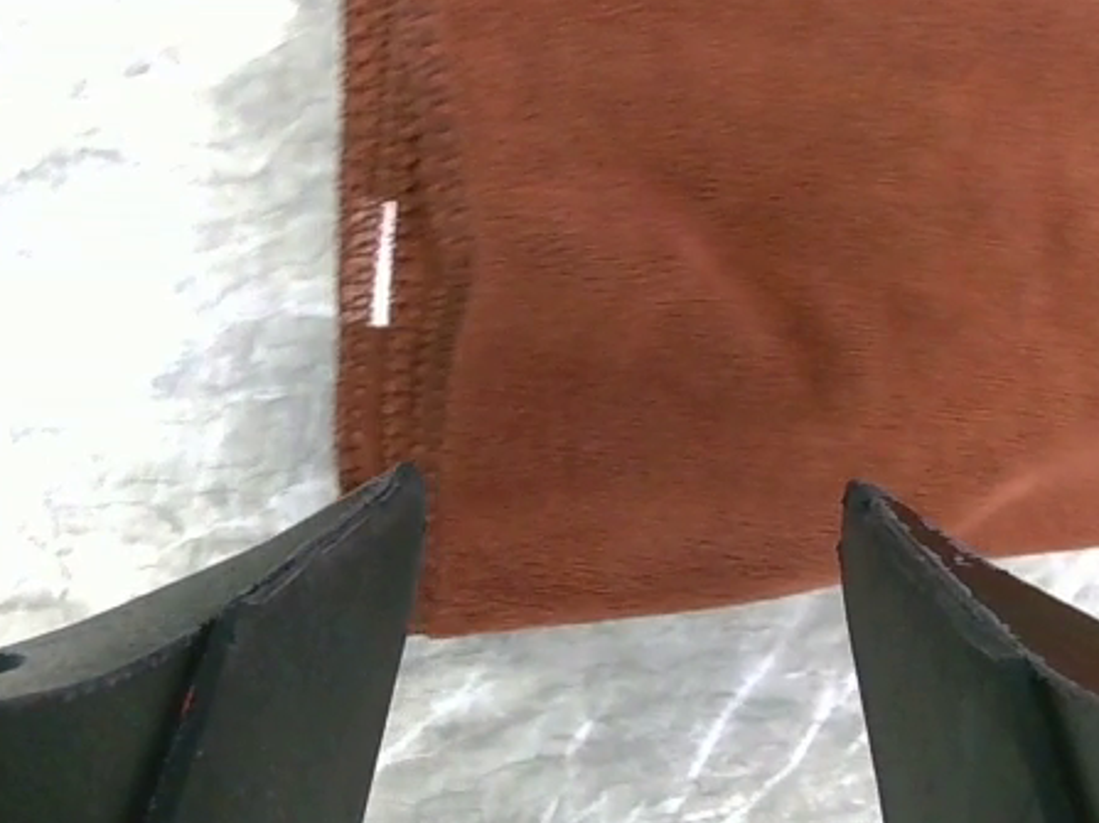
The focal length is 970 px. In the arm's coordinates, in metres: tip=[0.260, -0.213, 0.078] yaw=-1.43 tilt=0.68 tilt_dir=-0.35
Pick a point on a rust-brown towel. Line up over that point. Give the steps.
Rust-brown towel: at (773, 183)
Where the gripper would land: (544, 395)
Offset right in the picture ~ 0.049 m
Offset up in the picture ~ 0.041 m
Picture right, in the arm's axes = (cos(yaw), sin(yaw)) = (cos(-1.43), sin(-1.43)) = (0.140, -0.990)
Picture up, in the arm's axes = (-sin(yaw), cos(yaw)) = (0.990, 0.140)
Move = offset right * picture right + offset up * picture up = 0.049 * (0.140, -0.990) + 0.041 * (0.990, 0.140) = (0.047, -0.043) m
New position = tip + move = (0.260, -0.213) + (0.047, -0.043) = (0.307, -0.256) m
Length of the move = sqrt(0.047**2 + (-0.043)**2) = 0.064 m
Lined up before moving (within 0.02 m)? 0.064 >= 0.02, so no
